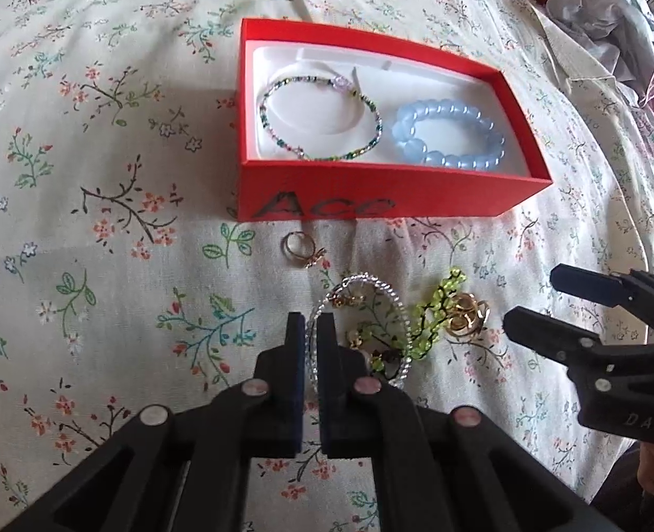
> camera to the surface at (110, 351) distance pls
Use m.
0.123 metres
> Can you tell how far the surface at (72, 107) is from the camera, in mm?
137 millimetres
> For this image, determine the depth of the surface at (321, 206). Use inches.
6.1 inches
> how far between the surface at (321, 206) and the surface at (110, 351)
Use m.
0.123 metres
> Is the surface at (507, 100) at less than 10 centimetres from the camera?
no
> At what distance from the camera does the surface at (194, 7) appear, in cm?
19.0 centimetres
